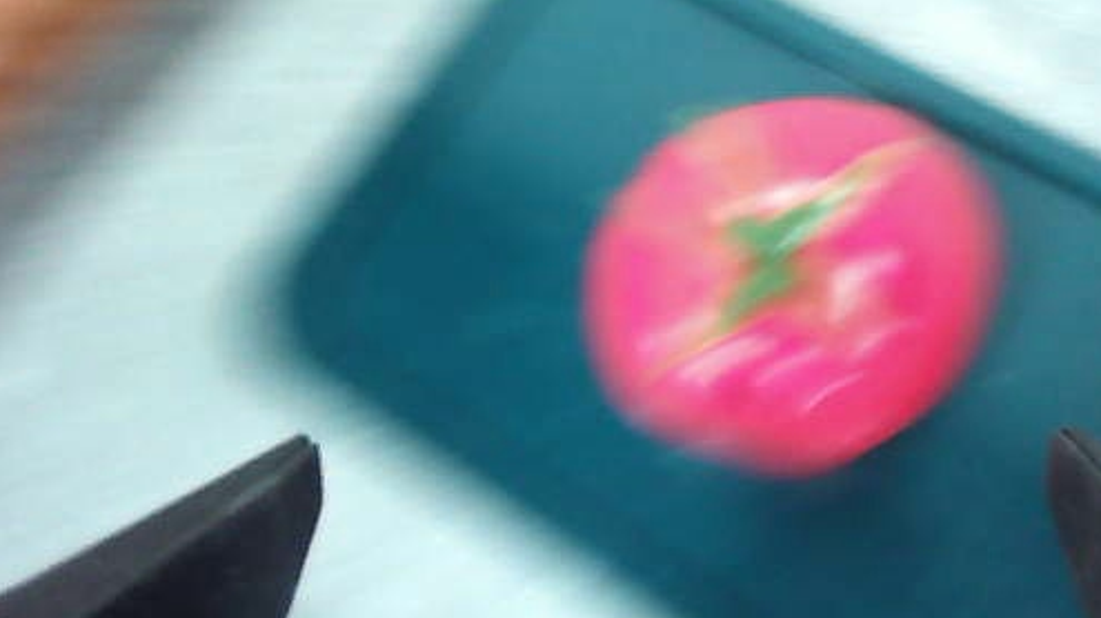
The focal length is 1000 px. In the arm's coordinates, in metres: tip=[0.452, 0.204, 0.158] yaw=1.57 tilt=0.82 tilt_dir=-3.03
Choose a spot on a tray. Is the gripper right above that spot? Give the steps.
Tray: pixel (893, 587)
Where the gripper would land: (747, 571)
Gap right in the image ≈ 0.033 m
Gap up in the image ≈ -0.003 m
Image right, in the arm's axes = (cos(yaw), sin(yaw)) = (cos(1.57), sin(1.57)) = (0.001, 1.000)
Image up, in the arm's axes = (-sin(yaw), cos(yaw)) = (-1.000, 0.001)
Move = gap right × image right + gap up × image up = 0.033 × (0.001, 1.000) + (-0.003) × (-1.000, 0.001) = (0.003, 0.033) m
Goal = tip + move = (0.452, 0.204) + (0.003, 0.033) = (0.455, 0.237) m
Length of the move = √(0.003² + 0.033²) = 0.033 m
Lined up (within 0.02 m)? 0.033 ≥ 0.02, so no
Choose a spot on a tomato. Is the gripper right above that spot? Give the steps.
Tomato: pixel (792, 272)
Where the gripper would land: (747, 571)
Gap right in the image ≈ 0.013 m
Gap up in the image ≈ 0.046 m
Image right, in the arm's axes = (cos(yaw), sin(yaw)) = (cos(1.57), sin(1.57)) = (0.001, 1.000)
Image up, in the arm's axes = (-sin(yaw), cos(yaw)) = (-1.000, 0.001)
Move = gap right × image right + gap up × image up = 0.013 × (0.001, 1.000) + 0.046 × (-1.000, 0.001) = (-0.046, 0.013) m
Goal = tip + move = (0.452, 0.204) + (-0.046, 0.013) = (0.406, 0.217) m
Length of the move = √((-0.046)² + 0.013²) = 0.048 m
Lined up (within 0.02 m)? 0.048 ≥ 0.02, so no
